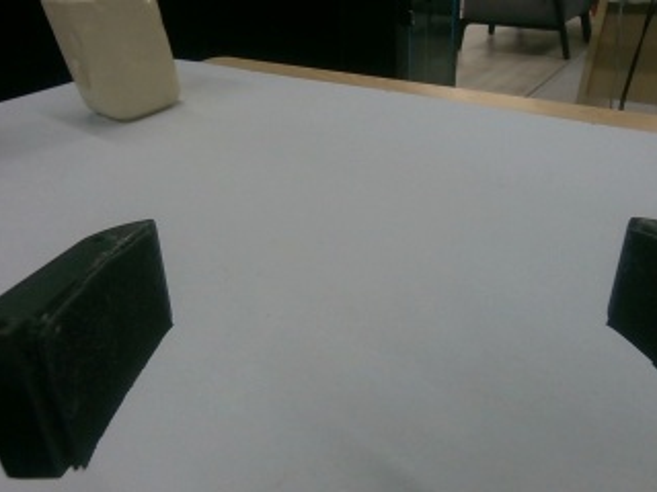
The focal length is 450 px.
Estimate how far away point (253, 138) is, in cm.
38.9
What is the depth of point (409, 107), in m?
0.43
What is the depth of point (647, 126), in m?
0.41
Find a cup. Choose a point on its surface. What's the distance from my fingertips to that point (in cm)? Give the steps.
Where the fingertips would meet: at (391, 271), depth ≈ 11.2 cm
Cup: at (113, 54), depth ≈ 40.4 cm
Forward = object depth - fingertip depth = 40.4 - 11.2 = 29.2 cm
Right of the fingertips ≈ -23.0 cm
Down from the fingertips ≈ -18.1 cm
Total distance = sqrt(forward^2 + right^2 + down^2) = sqrt(29.2^2 + (-23.0)^2 + (-18.1)^2) = 41.3 cm
